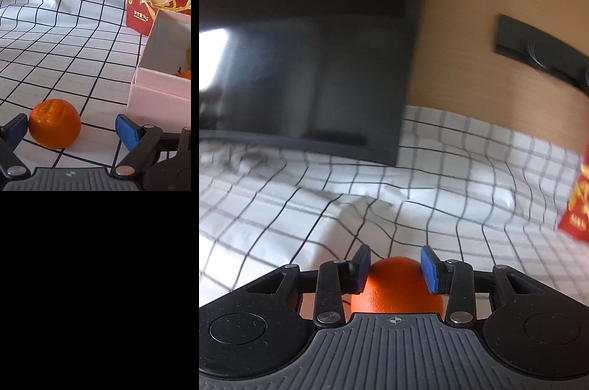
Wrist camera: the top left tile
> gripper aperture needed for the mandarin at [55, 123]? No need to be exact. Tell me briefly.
Approximately 38 millimetres.
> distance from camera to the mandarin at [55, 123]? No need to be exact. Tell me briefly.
Estimated at 121 millimetres.
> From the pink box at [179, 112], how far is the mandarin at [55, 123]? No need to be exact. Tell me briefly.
About 104 millimetres apart.
